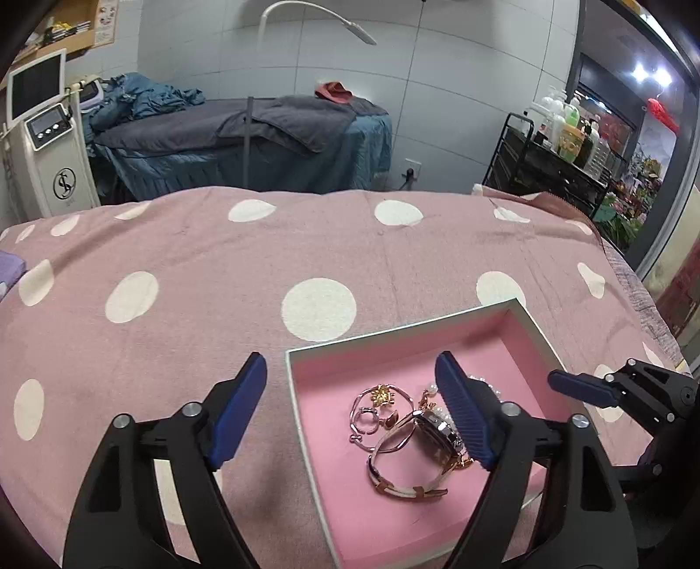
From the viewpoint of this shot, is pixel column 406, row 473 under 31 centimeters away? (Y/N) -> Y
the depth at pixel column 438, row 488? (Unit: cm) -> 13.8 centimeters
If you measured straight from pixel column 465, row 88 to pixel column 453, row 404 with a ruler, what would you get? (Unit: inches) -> 52.0 inches
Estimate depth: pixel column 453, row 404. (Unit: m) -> 0.095 meters
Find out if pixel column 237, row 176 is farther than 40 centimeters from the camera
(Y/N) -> Y
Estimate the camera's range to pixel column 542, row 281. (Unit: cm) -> 28.2 centimeters
